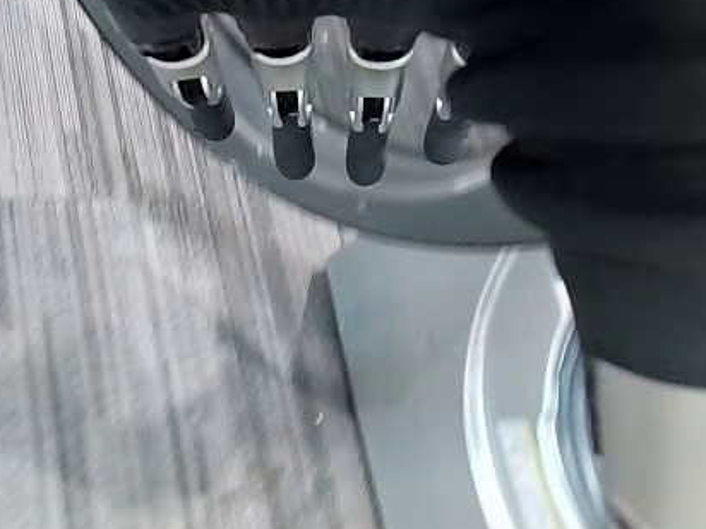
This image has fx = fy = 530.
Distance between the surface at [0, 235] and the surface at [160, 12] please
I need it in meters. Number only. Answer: 0.478
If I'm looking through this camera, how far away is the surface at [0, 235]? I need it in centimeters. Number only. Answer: 47.0
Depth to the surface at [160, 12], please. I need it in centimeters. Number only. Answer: 8.4
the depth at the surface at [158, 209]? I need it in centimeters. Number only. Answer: 55.7
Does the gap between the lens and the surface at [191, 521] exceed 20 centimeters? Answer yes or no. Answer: yes
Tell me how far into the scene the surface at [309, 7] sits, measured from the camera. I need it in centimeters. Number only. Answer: 7.8
